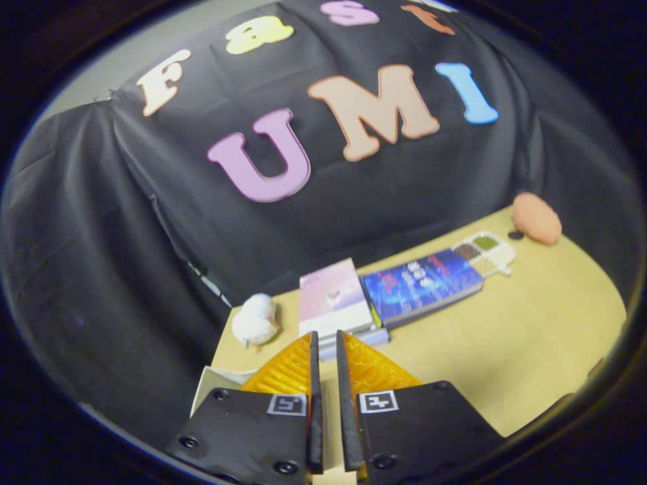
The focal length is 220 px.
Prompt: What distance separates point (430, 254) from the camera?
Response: approx. 60.9cm

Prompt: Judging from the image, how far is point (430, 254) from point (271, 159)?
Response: approx. 59.0cm

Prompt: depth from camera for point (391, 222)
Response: approx. 77.5cm

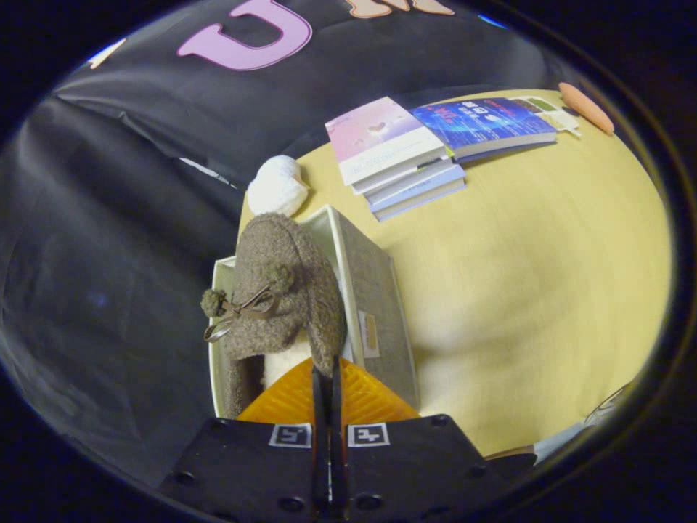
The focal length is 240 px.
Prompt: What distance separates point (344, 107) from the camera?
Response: approx. 55.9cm

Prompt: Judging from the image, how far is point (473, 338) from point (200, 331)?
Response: approx. 61.8cm

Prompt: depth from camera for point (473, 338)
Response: approx. 25.2cm

